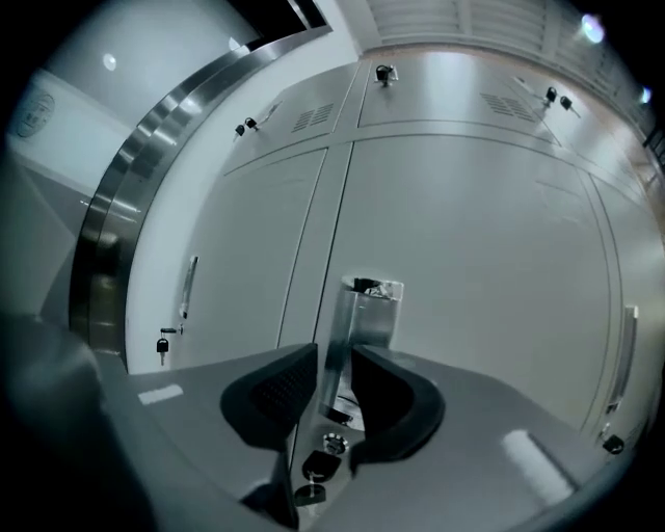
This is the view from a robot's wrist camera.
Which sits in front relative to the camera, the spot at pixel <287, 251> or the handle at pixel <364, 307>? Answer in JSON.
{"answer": "handle at pixel <364, 307>"}
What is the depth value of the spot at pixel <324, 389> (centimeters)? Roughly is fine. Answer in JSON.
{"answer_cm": 9}
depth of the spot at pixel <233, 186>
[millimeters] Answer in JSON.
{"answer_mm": 226}
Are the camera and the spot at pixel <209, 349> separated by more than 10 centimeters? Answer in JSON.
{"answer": true}
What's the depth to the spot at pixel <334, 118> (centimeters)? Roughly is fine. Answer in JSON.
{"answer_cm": 17}
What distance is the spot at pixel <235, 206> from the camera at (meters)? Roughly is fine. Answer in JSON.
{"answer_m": 0.20}
